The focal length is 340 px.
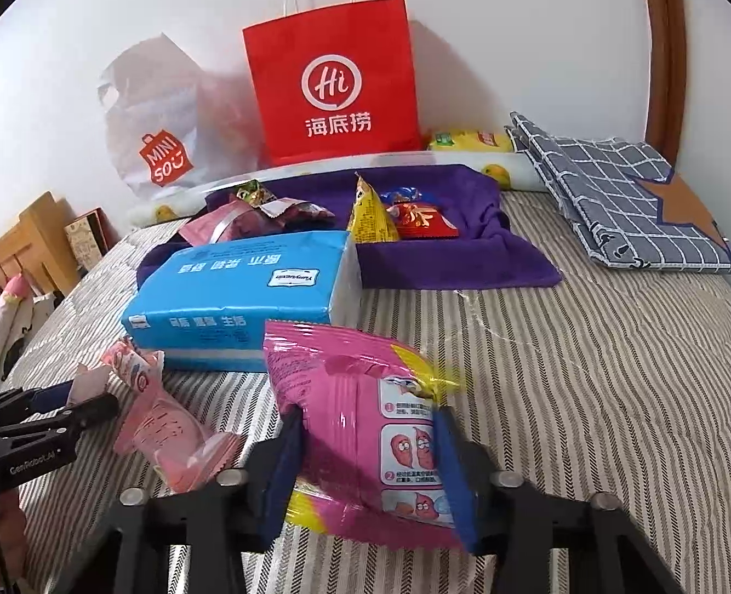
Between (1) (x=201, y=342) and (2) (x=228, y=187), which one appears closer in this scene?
(1) (x=201, y=342)

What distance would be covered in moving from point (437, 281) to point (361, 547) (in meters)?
0.187

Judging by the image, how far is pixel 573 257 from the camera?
0.892 feet

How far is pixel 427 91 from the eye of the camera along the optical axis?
47.5 cm

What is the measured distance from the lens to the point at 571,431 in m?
0.144

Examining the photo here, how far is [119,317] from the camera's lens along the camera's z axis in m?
0.289

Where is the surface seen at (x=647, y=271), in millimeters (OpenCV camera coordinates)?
(274, -33, 244)

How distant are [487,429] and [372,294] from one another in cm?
13.6

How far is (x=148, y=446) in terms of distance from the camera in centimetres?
13.6

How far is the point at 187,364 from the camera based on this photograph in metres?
0.207

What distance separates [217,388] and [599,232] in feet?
1.107

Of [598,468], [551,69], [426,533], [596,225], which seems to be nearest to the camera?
[426,533]

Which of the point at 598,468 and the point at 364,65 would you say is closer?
the point at 598,468

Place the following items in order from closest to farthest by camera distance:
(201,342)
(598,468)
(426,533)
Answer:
1. (426,533)
2. (598,468)
3. (201,342)

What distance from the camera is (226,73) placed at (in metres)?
0.465

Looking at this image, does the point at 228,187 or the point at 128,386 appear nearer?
the point at 128,386

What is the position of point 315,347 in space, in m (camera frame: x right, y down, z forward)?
(-0.019, 0.019, 0.125)

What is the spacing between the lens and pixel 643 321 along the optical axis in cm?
19.9

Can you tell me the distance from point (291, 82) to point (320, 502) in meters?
0.485

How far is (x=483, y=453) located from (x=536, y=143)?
1.290 ft

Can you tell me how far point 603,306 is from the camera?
21.7cm

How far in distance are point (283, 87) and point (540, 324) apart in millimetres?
440

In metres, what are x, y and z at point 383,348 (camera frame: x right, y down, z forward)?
(0.007, 0.019, 0.128)
